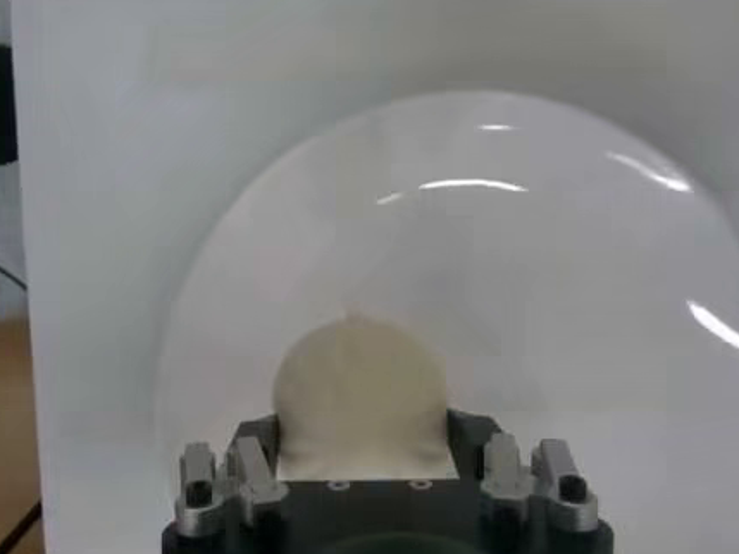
> Estimate the real-world distance between the point at <80, 489> and the point at <665, 406>. (in mm)
310 mm.
> From the camera, how far is the point at <526, 67>, in mm?
314 mm.
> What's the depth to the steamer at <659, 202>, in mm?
No steamer visible.
> Checking: how far is the plate at <560, 279> from my camera right now, in mm?
299 mm.
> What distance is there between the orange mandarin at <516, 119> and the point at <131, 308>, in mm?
No orange mandarin visible.
